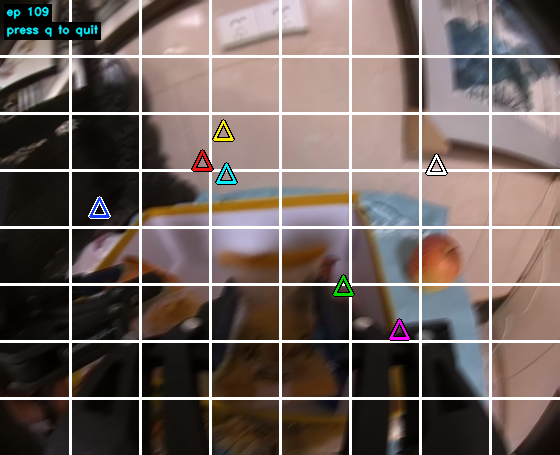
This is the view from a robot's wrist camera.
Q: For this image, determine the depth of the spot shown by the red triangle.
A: 485 mm
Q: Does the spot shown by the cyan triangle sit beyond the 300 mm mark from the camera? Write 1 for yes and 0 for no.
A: 1
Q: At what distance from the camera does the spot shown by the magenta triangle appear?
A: 211 mm
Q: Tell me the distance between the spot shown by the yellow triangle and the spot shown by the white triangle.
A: 478 mm
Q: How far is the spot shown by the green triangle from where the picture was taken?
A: 280 mm
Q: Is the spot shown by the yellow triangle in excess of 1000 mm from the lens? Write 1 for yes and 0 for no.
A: 0
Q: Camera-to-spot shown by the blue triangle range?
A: 395 mm
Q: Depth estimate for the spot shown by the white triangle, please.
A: 364 mm
